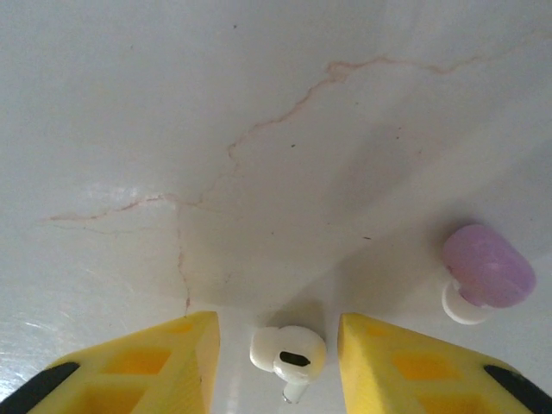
Of the table seen at (260, 103) and the loose white earbud seen at (287, 348), the camera is closer to the table.
Looking through the camera, the surface at (172, 28) is about 6.7 centimetres away.
From the viewpoint of this photo, the surface at (63, 240) is 9.4 centimetres away.
As far as I can tell, the surface at (531, 266) is 8.7 centimetres from the camera.
In camera coordinates, the surface at (160, 360) has a depth of 7.0 centimetres.
The segment joining the loose white earbud seen at (287, 348) and the table seen at (260, 103) has a length of 7.0 centimetres.
